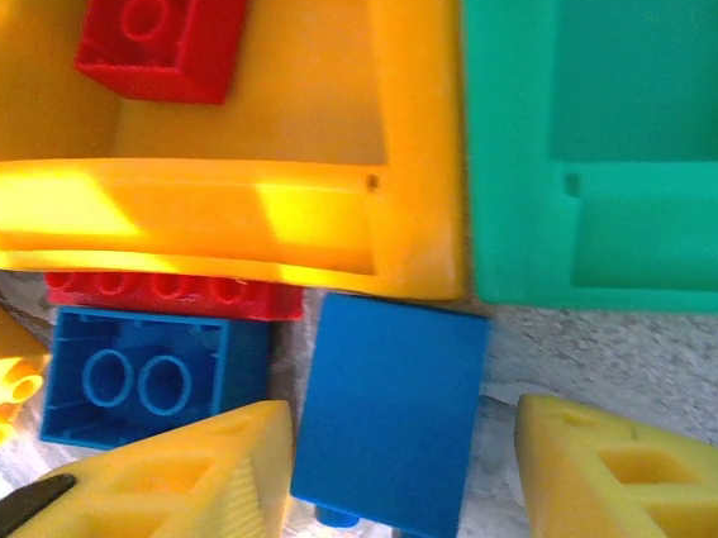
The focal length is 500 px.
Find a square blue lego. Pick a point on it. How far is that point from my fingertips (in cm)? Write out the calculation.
Where the fingertips would meet: pixel (404, 421), depth ≈ 9.3 cm
Square blue lego: pixel (395, 372), depth ≈ 8.9 cm
Ahead = object depth - fingertip depth = 8.9 - 9.3 = -0.4 cm
Right of the fingertips ≈ -0.2 cm
Down from the fingertips ≈ -1.1 cm
Distance = √(ahead² + right² + down²) = √((-0.4)² + (-0.2)² + (-1.1)²) = 1.2 cm
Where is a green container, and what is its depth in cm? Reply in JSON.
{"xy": [623, 189], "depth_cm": 6.9}
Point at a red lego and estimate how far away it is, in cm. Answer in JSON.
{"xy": [165, 15], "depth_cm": 12.1}
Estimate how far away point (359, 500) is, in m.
0.087
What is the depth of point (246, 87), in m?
0.138
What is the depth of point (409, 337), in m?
0.089
